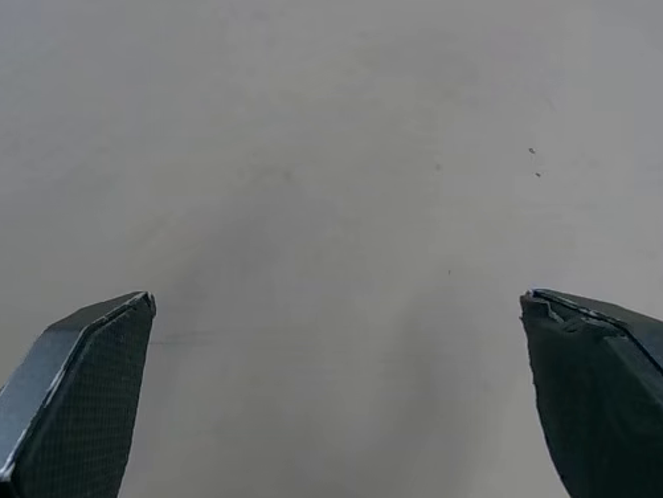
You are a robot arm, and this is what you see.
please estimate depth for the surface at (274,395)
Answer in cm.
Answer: 12.9 cm
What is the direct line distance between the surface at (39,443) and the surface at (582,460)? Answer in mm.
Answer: 74 mm
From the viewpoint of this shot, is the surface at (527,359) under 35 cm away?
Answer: yep
